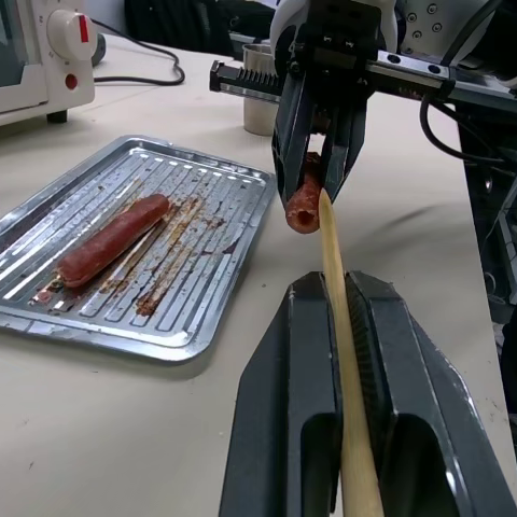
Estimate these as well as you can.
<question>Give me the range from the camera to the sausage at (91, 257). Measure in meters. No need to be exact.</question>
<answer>Maybe 0.22 meters.</answer>
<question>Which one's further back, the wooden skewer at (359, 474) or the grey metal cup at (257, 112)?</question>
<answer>The grey metal cup lies farther out.</answer>
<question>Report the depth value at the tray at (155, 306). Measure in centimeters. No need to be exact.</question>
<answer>I'd estimate 21 centimeters.</answer>
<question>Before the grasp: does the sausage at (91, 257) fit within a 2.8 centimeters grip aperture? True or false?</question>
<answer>true</answer>
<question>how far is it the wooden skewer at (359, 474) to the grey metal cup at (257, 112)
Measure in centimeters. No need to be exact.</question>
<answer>Looks like 43 centimeters.</answer>
